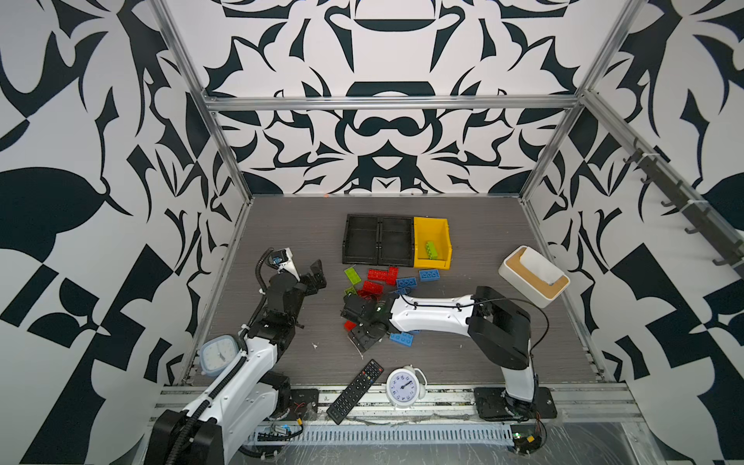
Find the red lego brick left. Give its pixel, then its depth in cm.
(376, 274), 98.5 cm
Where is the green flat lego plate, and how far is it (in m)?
(350, 272), 0.996 m
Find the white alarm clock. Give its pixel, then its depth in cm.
(405, 386), 75.7 cm
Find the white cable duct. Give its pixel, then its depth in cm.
(499, 431), 72.1 cm
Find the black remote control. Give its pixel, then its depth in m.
(357, 390), 0.766 m
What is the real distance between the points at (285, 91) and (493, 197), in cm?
92.8
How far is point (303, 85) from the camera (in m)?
0.93
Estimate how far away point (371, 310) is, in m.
0.69
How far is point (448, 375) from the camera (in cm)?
80.9
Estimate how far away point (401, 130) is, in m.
1.06
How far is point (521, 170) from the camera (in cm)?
119.3
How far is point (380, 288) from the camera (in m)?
0.97
